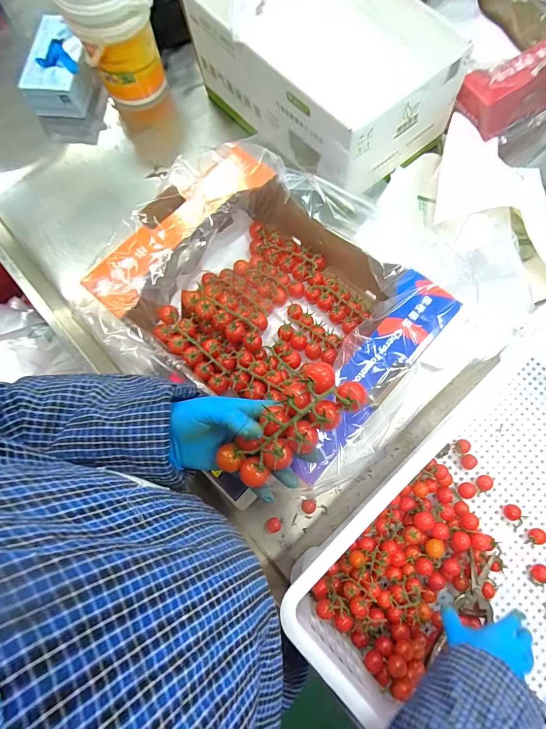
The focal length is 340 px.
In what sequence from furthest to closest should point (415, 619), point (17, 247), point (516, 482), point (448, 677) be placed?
point (17, 247)
point (516, 482)
point (415, 619)
point (448, 677)

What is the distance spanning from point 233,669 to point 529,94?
107.4 cm

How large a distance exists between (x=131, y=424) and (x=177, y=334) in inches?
8.20

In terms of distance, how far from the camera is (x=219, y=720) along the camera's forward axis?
6.72 inches

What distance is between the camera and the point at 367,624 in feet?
1.41

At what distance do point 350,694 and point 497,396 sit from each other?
504 mm

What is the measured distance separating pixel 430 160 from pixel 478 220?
243 millimetres

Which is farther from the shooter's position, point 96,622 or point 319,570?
point 319,570

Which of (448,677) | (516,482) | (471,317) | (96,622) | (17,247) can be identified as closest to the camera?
(96,622)

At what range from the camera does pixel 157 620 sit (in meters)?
0.18

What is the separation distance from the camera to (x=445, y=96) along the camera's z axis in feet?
2.24

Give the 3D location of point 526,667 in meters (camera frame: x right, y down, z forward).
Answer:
(0.304, 0.363, 0.331)

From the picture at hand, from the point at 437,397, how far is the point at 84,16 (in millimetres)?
1004

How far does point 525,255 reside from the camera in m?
0.67

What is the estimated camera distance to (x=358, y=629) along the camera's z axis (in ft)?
1.43

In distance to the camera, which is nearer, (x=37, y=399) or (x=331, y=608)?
(x=37, y=399)

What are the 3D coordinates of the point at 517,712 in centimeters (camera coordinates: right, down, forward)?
(22.9, 32.6, 25.3)

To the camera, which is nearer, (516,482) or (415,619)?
(415,619)

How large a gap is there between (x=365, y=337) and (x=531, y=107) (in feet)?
2.44

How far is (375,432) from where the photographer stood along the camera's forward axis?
58.4cm

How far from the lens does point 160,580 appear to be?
0.645 feet

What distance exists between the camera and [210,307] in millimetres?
507

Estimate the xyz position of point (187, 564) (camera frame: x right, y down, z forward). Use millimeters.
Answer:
(-57, 137, 219)
